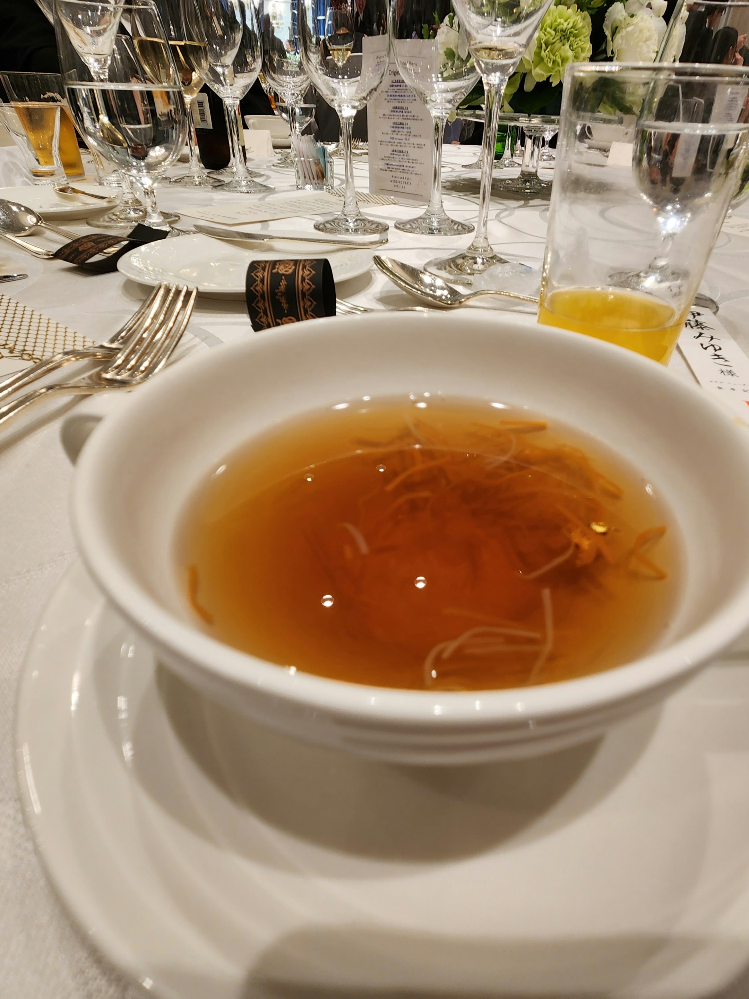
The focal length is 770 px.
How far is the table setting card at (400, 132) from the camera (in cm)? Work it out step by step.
Edges: (395, 64), (395, 200)
True size across the line of sight: about 8.8 cm
Size in pixels = 200 - 64 = 136 px
Depth = focal length * true size / size in pixels = 770 * 8.8 / 136 = 49.8 cm
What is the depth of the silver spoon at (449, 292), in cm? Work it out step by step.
Edges: (372, 258), (537, 302)
True size across the line of sight: about 8.0 cm
Size in pixels = sqrt((537 - 372)^2 + (302 - 258)^2) = 171 px
Depth = focal length * true size / size in pixels = 770 * 8.0 / 171 = 36.0 cm
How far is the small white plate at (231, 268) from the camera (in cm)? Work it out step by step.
Edges: (124, 255), (359, 276)
True size across the line of sight: about 11.7 cm
Size in pixels = sqrt((359 - 124)^2 + (276 - 255)^2) = 236 px
Depth = focal length * true size / size in pixels = 770 * 11.7 / 236 = 38.2 cm
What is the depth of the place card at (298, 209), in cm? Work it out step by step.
Edges: (197, 219), (385, 196)
True size across the line of sight: about 12.7 cm
Size in pixels = sqrt((385 - 197)^2 + (219 - 196)^2) = 189 px
Depth = focal length * true size / size in pixels = 770 * 12.7 / 189 = 51.7 cm
